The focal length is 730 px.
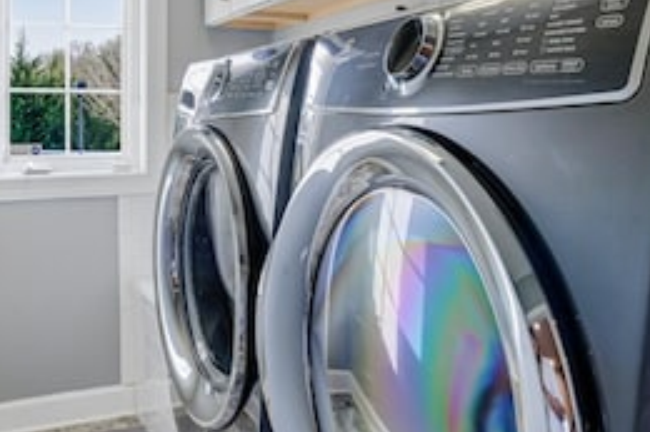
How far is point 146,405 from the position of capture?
9.19 feet

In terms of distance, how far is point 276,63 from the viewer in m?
1.14

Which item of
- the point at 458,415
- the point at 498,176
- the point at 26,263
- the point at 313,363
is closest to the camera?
the point at 498,176

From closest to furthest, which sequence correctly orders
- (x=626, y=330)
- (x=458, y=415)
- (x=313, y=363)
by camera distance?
(x=626, y=330) < (x=458, y=415) < (x=313, y=363)

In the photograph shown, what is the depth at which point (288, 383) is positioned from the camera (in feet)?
3.29

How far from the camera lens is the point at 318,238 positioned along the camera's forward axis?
0.92 meters

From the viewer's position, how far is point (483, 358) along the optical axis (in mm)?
716

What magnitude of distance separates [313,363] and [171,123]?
6.96 ft

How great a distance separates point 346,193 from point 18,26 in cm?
234

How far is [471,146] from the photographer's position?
2.22ft

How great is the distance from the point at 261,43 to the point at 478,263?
255cm

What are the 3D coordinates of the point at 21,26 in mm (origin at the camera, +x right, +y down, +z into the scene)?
(-1172, -738, 2739)

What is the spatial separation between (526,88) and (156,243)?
114 cm

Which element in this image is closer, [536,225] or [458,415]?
[536,225]

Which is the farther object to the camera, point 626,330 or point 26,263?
point 26,263

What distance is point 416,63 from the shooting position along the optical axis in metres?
0.77

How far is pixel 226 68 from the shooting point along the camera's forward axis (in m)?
1.37

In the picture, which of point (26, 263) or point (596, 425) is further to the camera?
point (26, 263)

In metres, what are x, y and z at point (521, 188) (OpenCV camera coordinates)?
(0.17, -0.03, 0.63)

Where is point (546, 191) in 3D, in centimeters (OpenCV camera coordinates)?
(18, -2, 61)

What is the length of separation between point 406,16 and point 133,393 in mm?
2485

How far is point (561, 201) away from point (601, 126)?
0.07 meters

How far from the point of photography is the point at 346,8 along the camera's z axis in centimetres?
260
